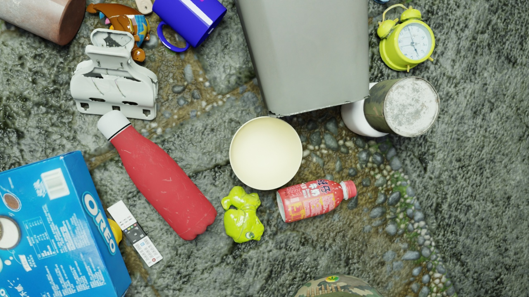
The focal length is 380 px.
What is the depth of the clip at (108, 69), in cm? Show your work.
Edges: (103, 28), (103, 114)
Actual size across the view ≈ 13.2 cm
Size in pixels = 114 − 28 = 86 px
Distance from the camera = focal length × actual size ÷ size in pixels = 380 × 13.2 ÷ 86 = 58.3 cm
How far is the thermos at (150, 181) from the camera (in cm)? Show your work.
Edges: (104, 114), (204, 231)
Actual size across the view ≈ 24.8 cm
Size in pixels = √((204 − 104)² + (231 − 114)²) = 154 px
Distance from the camera = focal length × actual size ÷ size in pixels = 380 × 24.8 ÷ 154 = 61.2 cm
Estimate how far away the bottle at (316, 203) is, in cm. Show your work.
Edges: (278, 207), (356, 187)
Actual size across the view ≈ 14.3 cm
Size in pixels = √((356 − 278)² + (207 − 187)²) = 81 px
Distance from the camera = focal length × actual size ÷ size in pixels = 380 × 14.3 ÷ 81 = 67.1 cm
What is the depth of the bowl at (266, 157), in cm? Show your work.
Edges: (228, 152), (302, 152)
Actual size across the view ≈ 12.4 cm
Size in pixels = 302 − 228 = 74 px
Distance from the camera = focal length × actual size ÷ size in pixels = 380 × 12.4 ÷ 74 = 63.7 cm
